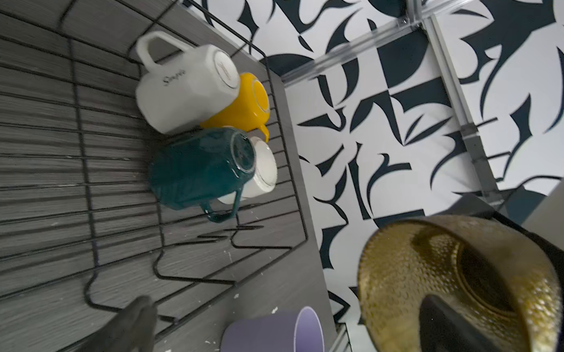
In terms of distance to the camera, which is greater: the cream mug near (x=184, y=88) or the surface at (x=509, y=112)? It would be the surface at (x=509, y=112).
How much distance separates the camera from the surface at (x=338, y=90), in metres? Close to 0.847m.
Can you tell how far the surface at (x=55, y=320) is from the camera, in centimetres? Depth: 24.9cm.
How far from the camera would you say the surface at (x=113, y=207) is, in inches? Somewhere near 12.0in.
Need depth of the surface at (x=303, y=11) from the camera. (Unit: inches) 25.2in, roughly.
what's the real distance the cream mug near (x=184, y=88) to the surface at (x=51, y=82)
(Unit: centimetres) That's roughly 13.1cm.
